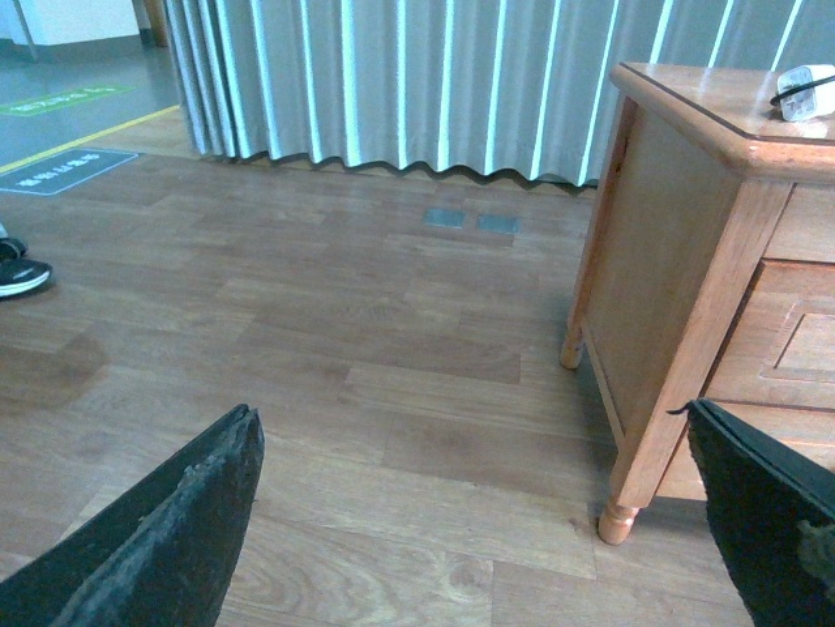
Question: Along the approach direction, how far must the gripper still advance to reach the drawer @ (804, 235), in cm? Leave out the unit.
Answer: 30.4

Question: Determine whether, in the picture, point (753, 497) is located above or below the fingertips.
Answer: below

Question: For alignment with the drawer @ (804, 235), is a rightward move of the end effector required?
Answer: yes

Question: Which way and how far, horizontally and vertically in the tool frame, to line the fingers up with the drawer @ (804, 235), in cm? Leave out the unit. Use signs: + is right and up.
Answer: [29.4, -7.8]

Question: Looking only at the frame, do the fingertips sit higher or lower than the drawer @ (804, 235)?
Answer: lower

